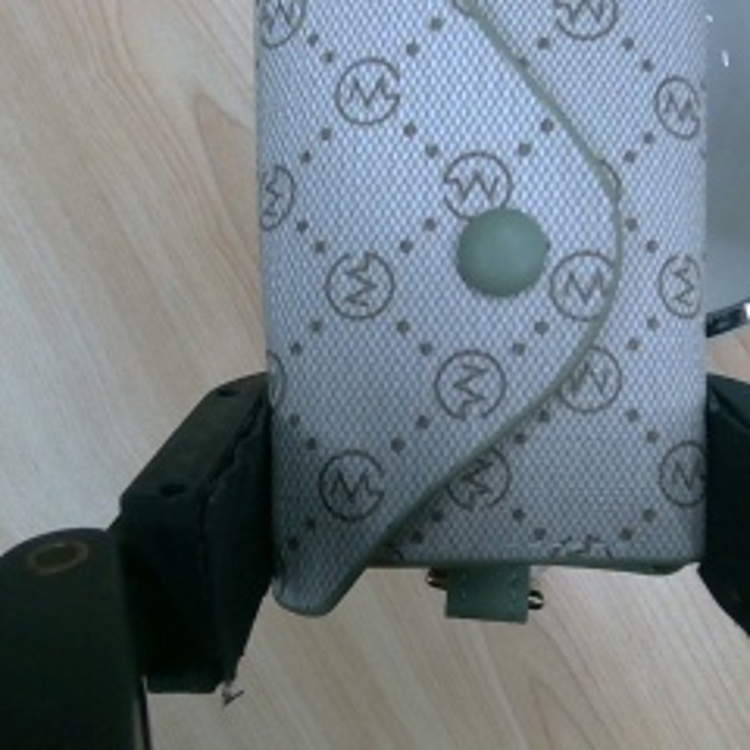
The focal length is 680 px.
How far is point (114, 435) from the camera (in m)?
0.215
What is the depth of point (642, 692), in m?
0.236
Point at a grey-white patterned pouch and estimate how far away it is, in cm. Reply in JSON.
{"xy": [485, 267], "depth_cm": 8.1}
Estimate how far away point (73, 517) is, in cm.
21.6
